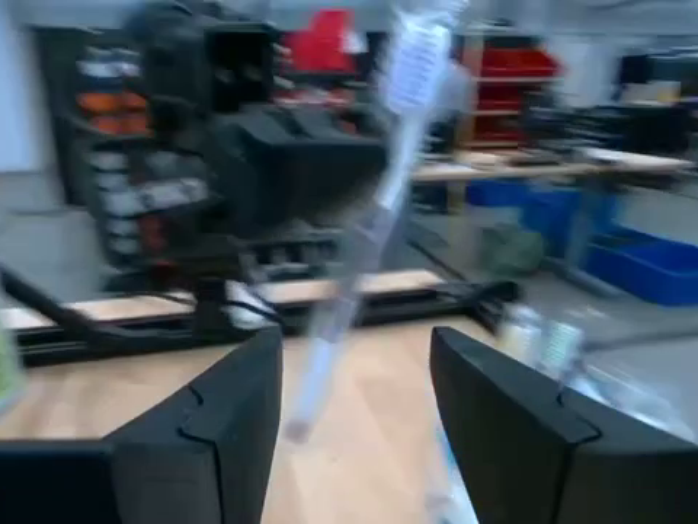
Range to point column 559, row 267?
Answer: It's about 3012 mm away.
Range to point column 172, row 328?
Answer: It's about 618 mm away.
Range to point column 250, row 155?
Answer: It's about 208 mm away.
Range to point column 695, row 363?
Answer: It's about 2159 mm away.
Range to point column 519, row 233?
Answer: It's about 3024 mm away.
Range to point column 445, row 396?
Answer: It's about 98 mm away.
